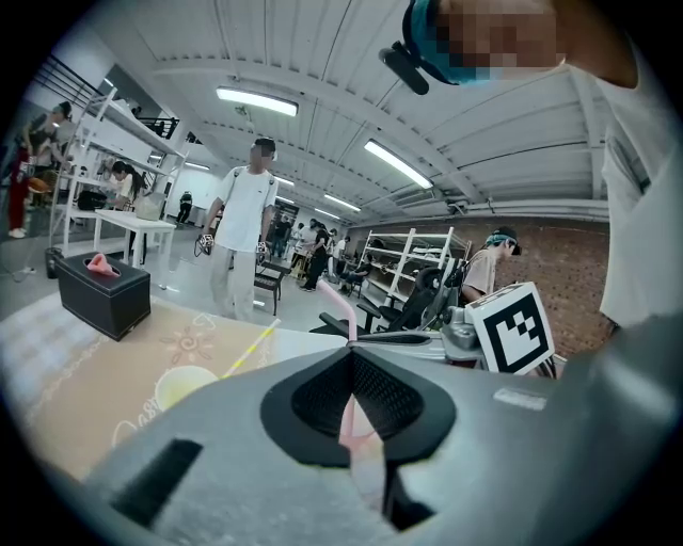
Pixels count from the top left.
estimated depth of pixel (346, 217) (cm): 507.0
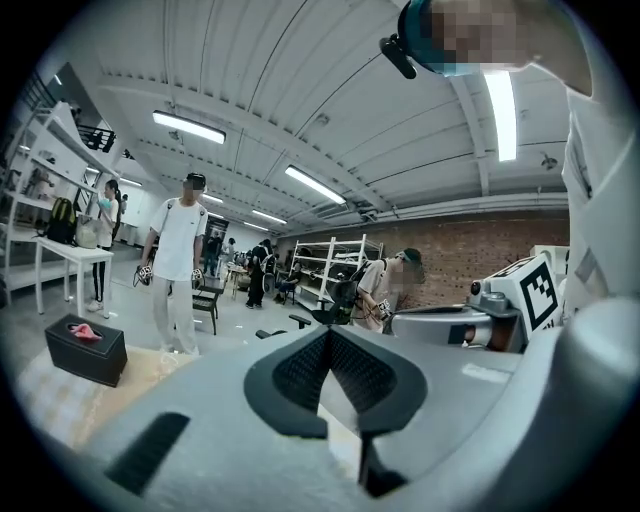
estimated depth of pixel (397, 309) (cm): 260.3
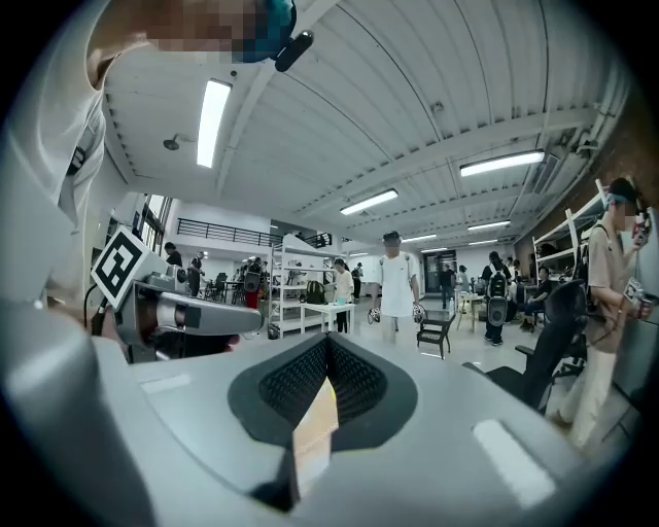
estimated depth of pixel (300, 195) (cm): 314.5
